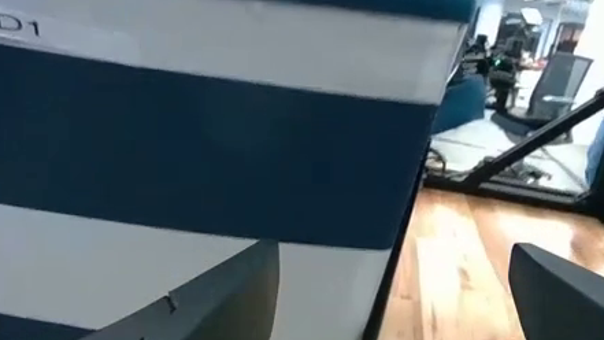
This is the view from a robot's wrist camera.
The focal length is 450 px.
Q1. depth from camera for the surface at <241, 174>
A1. roughly 16.8 centimeters

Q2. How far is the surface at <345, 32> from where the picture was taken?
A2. roughly 14.2 centimeters

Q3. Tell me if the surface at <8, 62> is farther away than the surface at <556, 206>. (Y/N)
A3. N

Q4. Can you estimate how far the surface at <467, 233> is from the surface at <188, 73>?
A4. roughly 52.2 centimeters

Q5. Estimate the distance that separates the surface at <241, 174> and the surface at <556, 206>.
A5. roughly 72.0 centimeters

